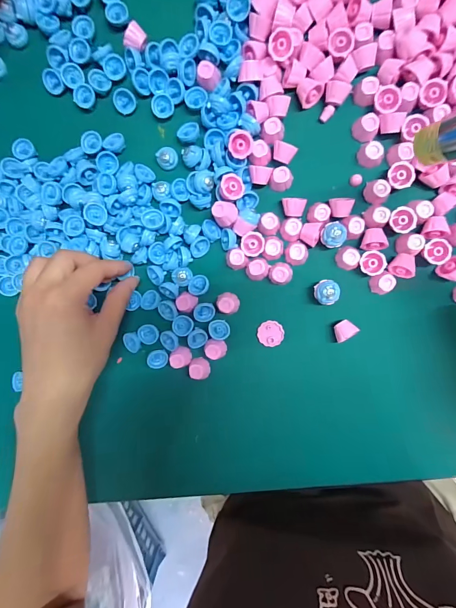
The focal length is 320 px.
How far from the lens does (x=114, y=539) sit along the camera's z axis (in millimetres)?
840

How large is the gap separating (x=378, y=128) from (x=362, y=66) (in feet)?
0.159

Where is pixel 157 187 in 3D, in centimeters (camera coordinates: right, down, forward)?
(-6.2, -10.4, 28.3)

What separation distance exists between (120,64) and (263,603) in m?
0.422

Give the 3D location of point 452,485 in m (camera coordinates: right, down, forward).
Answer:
(0.256, 0.207, 0.362)

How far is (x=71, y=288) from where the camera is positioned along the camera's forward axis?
224mm

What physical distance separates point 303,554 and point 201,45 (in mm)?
406

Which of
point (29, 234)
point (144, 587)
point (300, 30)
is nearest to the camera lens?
point (300, 30)

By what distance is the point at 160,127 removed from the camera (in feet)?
0.940

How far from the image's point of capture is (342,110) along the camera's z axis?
26.9 centimetres

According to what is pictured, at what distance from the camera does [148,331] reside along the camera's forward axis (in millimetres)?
296

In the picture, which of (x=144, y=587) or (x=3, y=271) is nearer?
(x=3, y=271)

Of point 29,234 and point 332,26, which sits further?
point 29,234

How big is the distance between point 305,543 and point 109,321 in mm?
229

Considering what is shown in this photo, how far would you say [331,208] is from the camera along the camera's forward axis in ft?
0.873

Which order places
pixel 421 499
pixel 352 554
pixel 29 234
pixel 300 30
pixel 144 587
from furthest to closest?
pixel 144 587
pixel 421 499
pixel 29 234
pixel 300 30
pixel 352 554

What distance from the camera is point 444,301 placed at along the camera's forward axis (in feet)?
0.894

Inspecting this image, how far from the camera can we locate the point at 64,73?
0.281 metres

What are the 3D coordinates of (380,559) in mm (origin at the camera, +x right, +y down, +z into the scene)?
(108, 181, 225)

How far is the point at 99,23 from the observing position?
0.916ft

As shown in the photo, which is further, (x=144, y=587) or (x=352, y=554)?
(x=144, y=587)

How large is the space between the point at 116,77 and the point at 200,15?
0.087m
